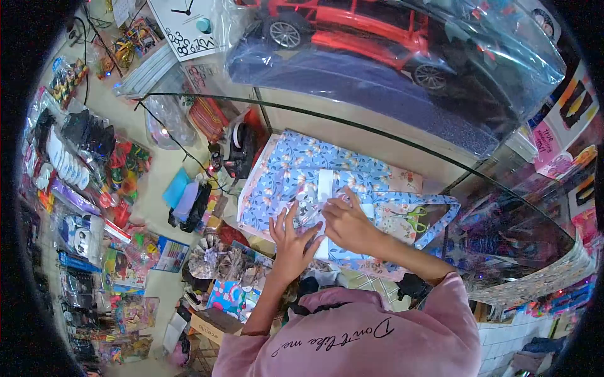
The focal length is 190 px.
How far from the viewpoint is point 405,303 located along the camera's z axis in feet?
3.894

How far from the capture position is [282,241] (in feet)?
1.198

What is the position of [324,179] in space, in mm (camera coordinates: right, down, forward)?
(22, -17, 461)

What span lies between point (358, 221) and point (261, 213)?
29.5cm

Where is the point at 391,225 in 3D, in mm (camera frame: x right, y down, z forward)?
(212, 108, 500)

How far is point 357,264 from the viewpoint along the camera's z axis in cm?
48.2

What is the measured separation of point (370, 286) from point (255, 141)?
1297 millimetres

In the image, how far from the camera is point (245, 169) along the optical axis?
1.822 ft

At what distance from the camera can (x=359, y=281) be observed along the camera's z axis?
51.73 inches

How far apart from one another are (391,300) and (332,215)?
1.333 meters

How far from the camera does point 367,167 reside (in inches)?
21.95

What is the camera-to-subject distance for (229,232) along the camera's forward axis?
1260 mm

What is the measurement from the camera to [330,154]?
58.1cm

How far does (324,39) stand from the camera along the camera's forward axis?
0.113m

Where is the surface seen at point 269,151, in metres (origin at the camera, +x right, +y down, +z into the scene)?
(-0.144, -0.111, 0.593)

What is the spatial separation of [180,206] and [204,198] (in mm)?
170
